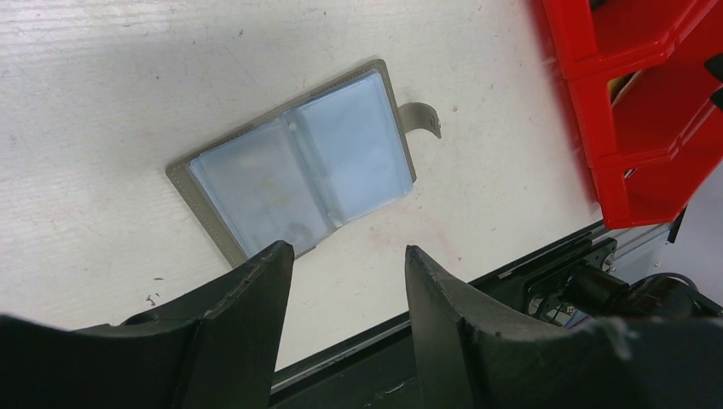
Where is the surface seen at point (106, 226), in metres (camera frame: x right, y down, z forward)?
(-0.147, 0.010, 0.212)

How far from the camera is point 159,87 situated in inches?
7.91

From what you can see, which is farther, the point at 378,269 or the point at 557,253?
the point at 557,253

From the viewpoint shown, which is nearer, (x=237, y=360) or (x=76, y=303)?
(x=237, y=360)

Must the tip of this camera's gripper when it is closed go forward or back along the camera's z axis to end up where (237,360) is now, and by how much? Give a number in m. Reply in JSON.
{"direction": "back", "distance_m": 0.063}

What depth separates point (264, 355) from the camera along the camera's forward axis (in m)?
0.11

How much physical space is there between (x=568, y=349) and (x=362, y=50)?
248 mm

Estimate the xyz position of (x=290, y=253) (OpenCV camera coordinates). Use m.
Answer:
(-0.028, 0.018, 0.149)

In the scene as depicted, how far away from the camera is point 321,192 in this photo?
264 millimetres

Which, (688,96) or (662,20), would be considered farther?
(688,96)

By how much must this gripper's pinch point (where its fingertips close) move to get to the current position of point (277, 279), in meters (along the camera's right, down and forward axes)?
(-0.023, 0.007, -0.024)

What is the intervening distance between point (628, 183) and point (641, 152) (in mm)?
129

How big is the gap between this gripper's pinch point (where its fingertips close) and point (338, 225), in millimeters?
135

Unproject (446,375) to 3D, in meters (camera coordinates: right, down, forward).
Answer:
(0.018, 0.035, 0.076)

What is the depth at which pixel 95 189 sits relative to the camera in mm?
203

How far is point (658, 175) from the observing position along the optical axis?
464mm

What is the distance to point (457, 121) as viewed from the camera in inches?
12.46

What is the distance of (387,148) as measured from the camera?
0.875 ft

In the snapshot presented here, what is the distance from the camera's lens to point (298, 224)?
10.37 inches

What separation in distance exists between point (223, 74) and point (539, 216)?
0.37 metres

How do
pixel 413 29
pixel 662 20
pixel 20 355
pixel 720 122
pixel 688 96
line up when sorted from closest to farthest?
pixel 20 355
pixel 413 29
pixel 662 20
pixel 688 96
pixel 720 122

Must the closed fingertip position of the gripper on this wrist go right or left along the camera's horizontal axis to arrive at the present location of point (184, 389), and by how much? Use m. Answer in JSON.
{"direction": "left", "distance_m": 0.024}

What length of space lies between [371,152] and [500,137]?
0.16 meters

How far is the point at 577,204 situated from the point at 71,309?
0.52m

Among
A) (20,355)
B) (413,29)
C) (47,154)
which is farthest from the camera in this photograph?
(413,29)

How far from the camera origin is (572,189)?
0.45m

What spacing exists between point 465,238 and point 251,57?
264 mm
